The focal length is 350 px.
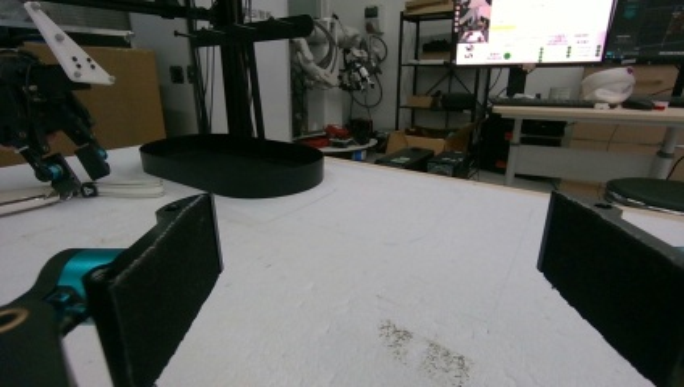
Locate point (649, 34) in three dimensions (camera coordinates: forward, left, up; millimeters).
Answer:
(1380, -1223, 634)

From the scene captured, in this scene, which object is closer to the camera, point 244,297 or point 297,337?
point 297,337

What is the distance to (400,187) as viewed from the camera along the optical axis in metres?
0.406

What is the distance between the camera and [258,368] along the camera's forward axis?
0.522ft

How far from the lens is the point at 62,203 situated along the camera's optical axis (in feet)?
1.224

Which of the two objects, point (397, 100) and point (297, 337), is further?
point (397, 100)

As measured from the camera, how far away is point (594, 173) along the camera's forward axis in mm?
1564

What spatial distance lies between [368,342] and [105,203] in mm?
339

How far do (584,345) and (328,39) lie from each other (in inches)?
109.92

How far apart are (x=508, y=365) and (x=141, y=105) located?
1.571m

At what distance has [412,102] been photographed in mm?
3189

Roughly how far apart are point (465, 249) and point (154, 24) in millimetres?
1933

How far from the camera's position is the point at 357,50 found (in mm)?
2902

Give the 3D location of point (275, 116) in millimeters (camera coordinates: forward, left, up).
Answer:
(2119, 396, 471)

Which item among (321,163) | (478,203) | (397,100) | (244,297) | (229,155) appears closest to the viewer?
(244,297)

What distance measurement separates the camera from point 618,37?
142.0cm

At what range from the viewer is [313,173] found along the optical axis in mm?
404

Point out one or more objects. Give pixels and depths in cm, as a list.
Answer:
- long desk (599, 113): 118.1 cm
